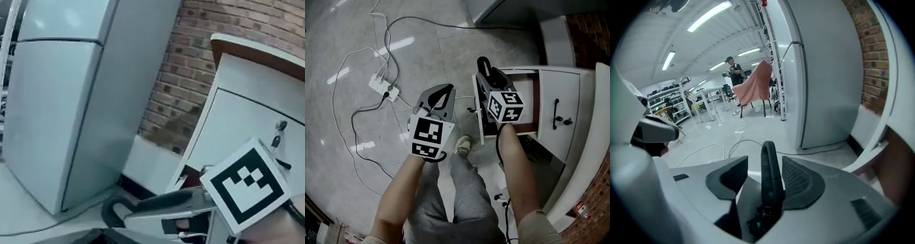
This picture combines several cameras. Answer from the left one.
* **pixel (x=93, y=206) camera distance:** 72.4 centimetres.
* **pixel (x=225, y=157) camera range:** 37.6 centimetres.
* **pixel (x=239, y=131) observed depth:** 36.7 centimetres.
